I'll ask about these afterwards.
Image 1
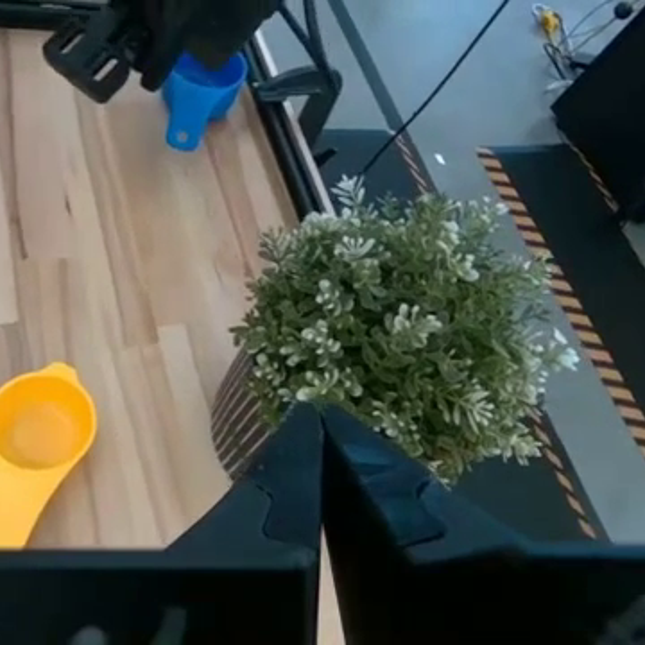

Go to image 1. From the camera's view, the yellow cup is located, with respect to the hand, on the left.
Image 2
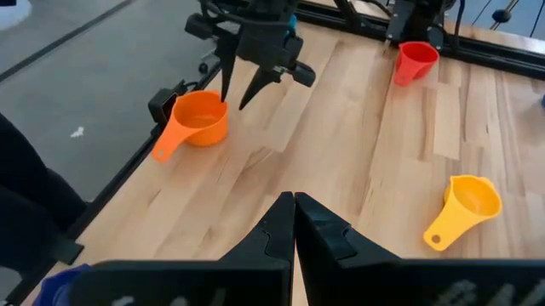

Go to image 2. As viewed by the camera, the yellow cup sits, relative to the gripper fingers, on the right.
